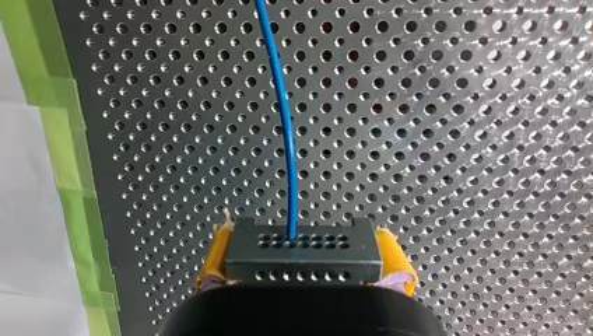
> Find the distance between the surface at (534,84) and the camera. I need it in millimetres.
308 millimetres
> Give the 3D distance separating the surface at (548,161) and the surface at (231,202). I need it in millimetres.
268 millimetres
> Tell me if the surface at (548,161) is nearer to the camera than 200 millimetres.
no
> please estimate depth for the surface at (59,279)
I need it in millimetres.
472 millimetres
